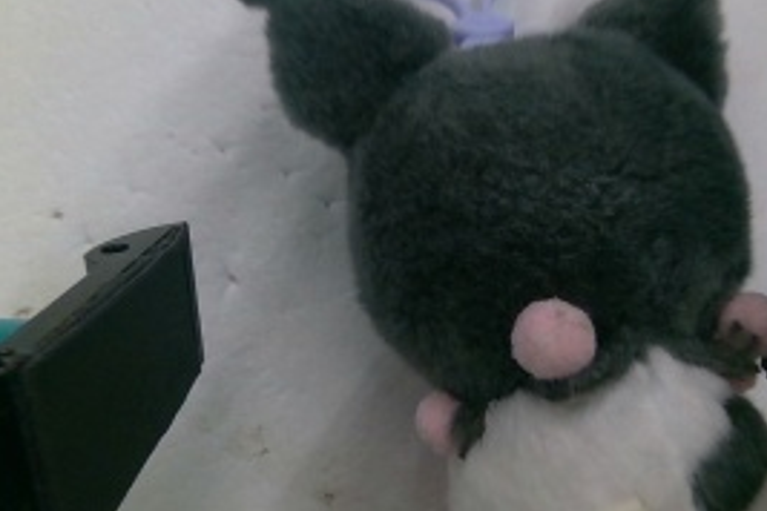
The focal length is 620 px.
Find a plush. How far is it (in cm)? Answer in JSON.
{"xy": [547, 225], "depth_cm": 7.5}
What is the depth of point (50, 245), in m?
0.124
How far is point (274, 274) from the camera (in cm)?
12.6
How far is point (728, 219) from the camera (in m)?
0.082
